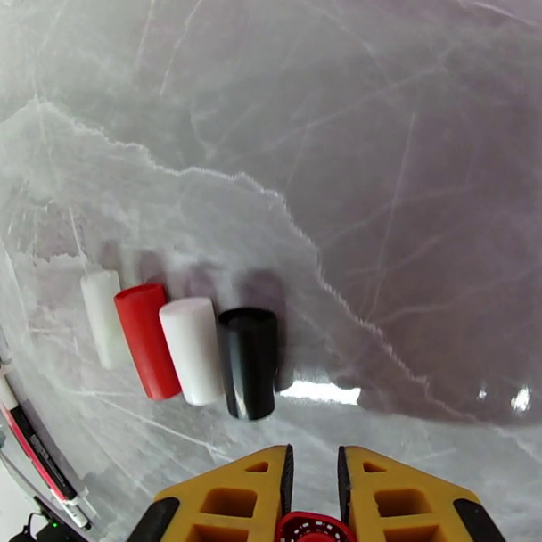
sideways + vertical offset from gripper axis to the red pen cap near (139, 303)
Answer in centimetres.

Move the gripper 5.7 centimetres to the left and 2.6 centimetres up.

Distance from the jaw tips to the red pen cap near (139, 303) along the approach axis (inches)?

1.4 inches from the fingertips.

